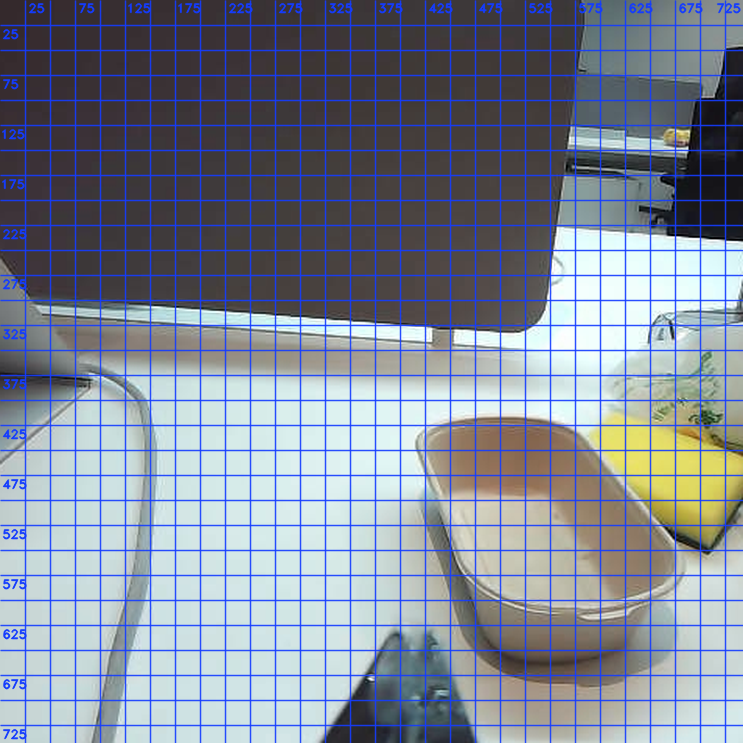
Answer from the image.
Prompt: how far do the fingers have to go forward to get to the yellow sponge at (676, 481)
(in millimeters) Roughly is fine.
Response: 284

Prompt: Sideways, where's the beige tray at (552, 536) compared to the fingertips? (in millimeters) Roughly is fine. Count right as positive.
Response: +52

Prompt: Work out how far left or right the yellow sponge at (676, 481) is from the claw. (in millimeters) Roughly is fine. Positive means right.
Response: +131

